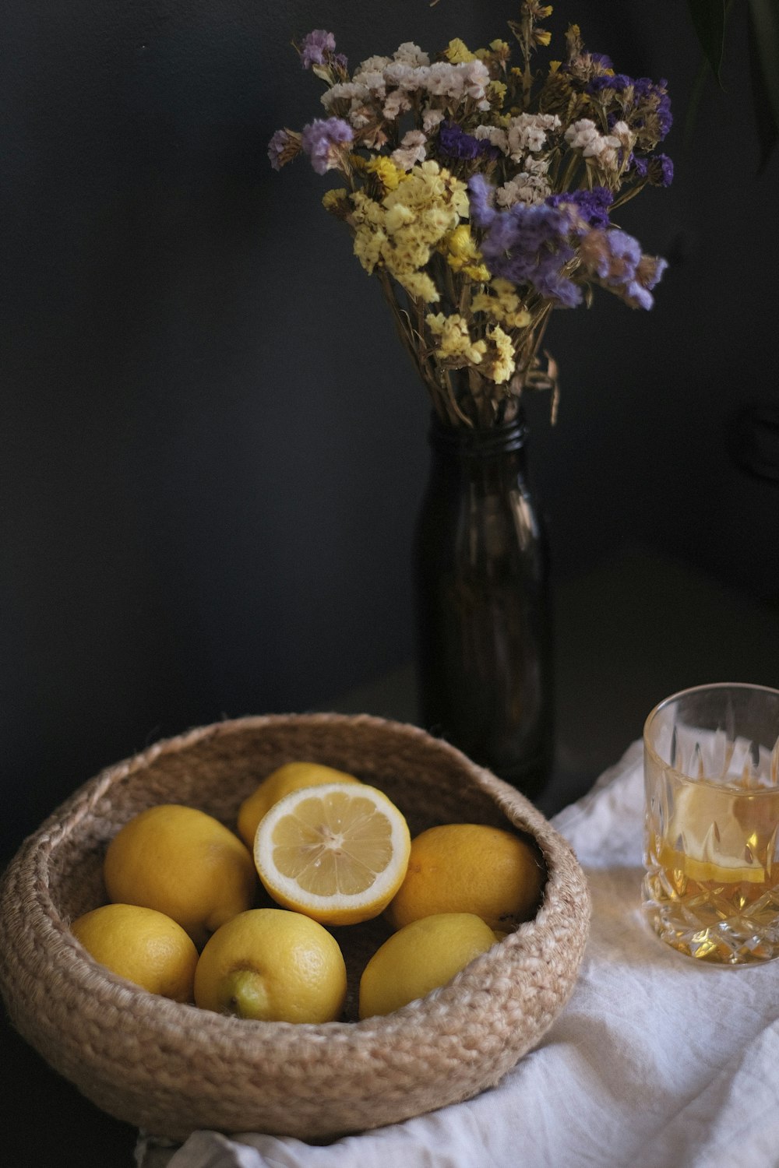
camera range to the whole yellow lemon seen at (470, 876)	29.3 in
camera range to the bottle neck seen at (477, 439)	31.6 in
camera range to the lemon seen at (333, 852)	29.3 in
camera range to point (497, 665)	33.3 in
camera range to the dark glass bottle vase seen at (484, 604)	32.7 in
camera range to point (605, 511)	43.2 in
